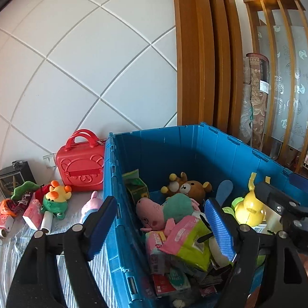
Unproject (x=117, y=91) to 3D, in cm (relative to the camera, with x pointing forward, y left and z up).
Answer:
(72.4, 19.9, 33.8)

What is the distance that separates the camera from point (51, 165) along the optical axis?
0.72 metres

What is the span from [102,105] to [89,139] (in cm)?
22.9

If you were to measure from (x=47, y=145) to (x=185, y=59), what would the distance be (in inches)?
35.74

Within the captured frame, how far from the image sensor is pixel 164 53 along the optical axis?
713 millimetres

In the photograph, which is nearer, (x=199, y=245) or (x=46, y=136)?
(x=199, y=245)

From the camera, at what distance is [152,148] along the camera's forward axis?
593mm

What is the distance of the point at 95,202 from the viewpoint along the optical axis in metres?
0.51

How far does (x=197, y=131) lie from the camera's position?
624mm

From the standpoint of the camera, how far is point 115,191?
229mm

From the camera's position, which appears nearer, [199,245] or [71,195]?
[199,245]

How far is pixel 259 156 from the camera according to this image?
33.3 centimetres

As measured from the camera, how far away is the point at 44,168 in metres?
0.71

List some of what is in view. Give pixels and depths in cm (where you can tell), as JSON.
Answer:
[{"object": "red bear case", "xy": [81, 163], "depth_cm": 59.9}, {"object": "blue crate", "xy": [184, 142], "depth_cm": 62.7}, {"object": "yellow duck toy", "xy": [250, 208]}, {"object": "black box", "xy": [14, 178]}]

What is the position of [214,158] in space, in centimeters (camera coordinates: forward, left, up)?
(53.3, -23.6, -1.7)

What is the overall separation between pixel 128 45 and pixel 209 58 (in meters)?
0.46

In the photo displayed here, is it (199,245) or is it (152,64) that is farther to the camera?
(152,64)

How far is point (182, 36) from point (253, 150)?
68.9cm
